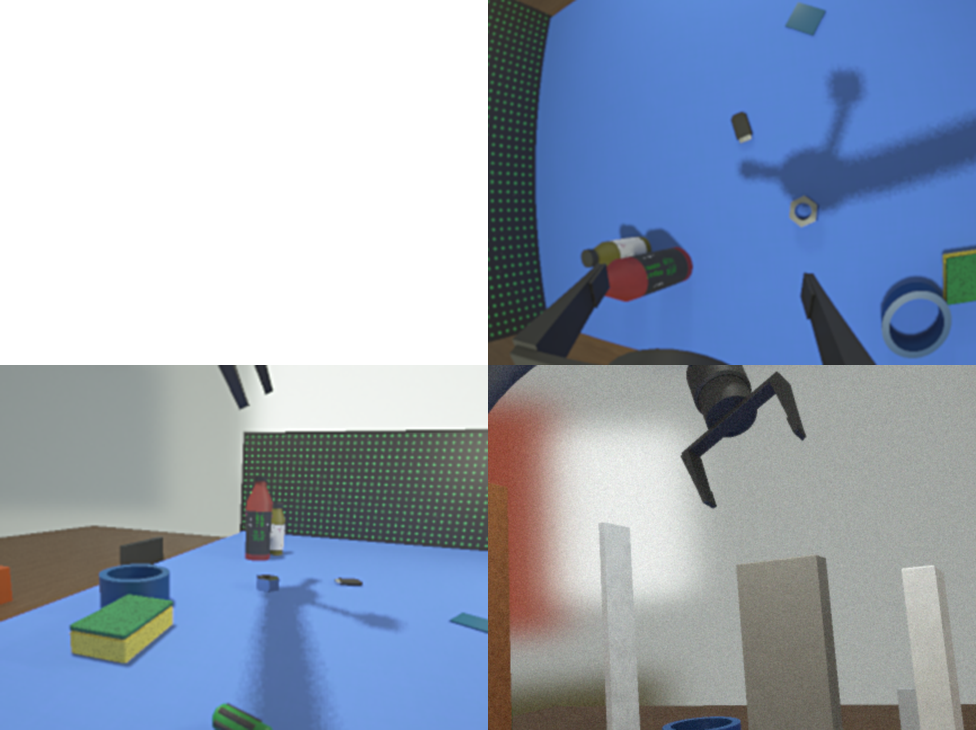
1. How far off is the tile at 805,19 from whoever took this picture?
46.4 cm.
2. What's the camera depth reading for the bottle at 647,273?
42.5 cm.
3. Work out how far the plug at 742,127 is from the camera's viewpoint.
49.4 cm.
